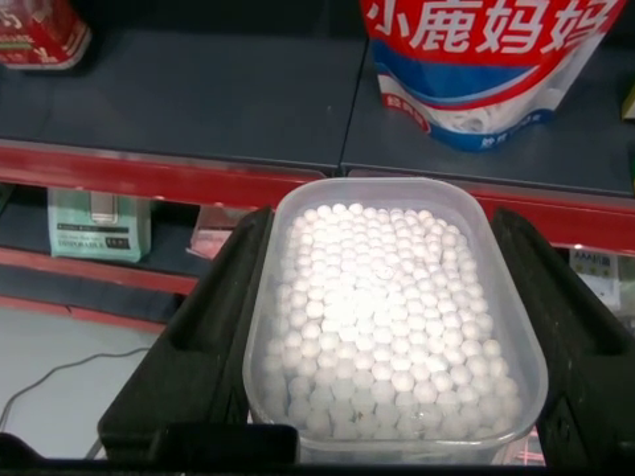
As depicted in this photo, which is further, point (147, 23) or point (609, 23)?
point (147, 23)

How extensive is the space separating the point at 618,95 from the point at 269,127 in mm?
254

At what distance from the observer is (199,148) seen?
33.9 centimetres

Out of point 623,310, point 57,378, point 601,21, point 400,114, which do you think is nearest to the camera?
point 601,21

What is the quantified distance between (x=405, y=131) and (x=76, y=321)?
4.420ft

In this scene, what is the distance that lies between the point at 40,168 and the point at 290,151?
231mm

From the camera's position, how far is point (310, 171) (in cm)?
31.4

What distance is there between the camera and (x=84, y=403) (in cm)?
125.1

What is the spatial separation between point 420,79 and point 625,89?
158 millimetres

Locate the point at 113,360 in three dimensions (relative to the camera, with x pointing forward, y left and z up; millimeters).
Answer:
(1286, 587, -354)

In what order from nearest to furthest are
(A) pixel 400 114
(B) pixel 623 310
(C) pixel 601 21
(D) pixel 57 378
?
(C) pixel 601 21
(A) pixel 400 114
(B) pixel 623 310
(D) pixel 57 378

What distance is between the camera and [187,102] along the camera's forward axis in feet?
1.19

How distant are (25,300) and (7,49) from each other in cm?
106.2

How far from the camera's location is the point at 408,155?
303 mm

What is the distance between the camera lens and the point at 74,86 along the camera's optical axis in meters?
0.40

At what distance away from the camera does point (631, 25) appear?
1.042 ft

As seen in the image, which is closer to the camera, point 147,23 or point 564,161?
point 564,161

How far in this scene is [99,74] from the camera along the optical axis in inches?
15.58

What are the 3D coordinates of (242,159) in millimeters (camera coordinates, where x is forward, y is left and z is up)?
(329, 55, 58)

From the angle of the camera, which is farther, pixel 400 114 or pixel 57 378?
pixel 57 378

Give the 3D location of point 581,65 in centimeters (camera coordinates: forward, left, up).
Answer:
(25.3, -16.1, 10.5)

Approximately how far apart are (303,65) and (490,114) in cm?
16.2

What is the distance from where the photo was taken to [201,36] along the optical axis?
0.39m
